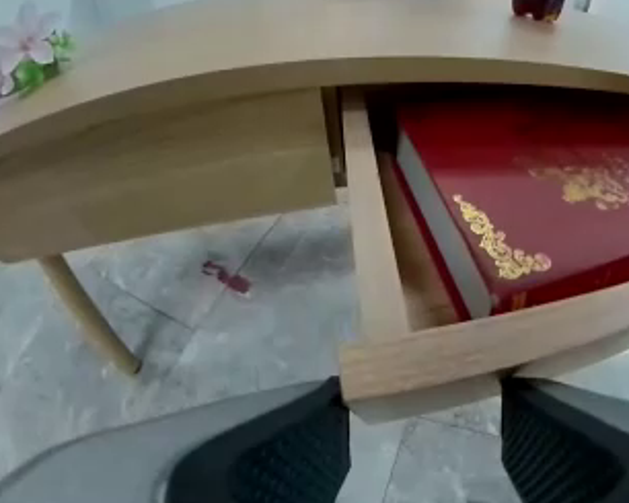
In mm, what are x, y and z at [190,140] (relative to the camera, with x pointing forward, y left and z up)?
(201, 82, 69)

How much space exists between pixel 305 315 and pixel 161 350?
0.898 feet

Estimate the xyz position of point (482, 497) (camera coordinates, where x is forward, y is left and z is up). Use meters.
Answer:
(0.323, -0.195, -0.346)

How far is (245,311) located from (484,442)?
1.495ft

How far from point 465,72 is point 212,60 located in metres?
0.148

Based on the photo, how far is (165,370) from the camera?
55.3cm

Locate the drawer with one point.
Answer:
[601,317]

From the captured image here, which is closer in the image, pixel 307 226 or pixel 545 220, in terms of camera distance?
pixel 545 220

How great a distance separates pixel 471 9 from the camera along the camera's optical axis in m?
0.247

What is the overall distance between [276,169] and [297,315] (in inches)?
15.10

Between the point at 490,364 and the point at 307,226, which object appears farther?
the point at 307,226

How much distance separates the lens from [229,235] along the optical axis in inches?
29.05

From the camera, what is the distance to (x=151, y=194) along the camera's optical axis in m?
0.240

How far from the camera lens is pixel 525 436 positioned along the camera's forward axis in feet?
0.224

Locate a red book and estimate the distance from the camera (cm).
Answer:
[572, 191], 13.4 cm

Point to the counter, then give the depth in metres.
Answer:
[294,35], 0.190 metres

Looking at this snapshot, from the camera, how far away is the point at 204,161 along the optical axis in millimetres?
217

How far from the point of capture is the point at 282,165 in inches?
8.99

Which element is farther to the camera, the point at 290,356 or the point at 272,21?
the point at 290,356

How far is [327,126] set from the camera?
21.4 cm
